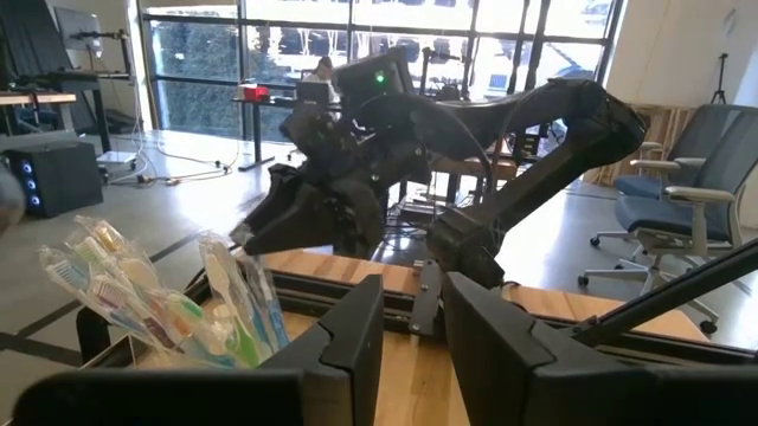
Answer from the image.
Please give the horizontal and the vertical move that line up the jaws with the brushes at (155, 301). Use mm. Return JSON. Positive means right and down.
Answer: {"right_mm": -198, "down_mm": 118}
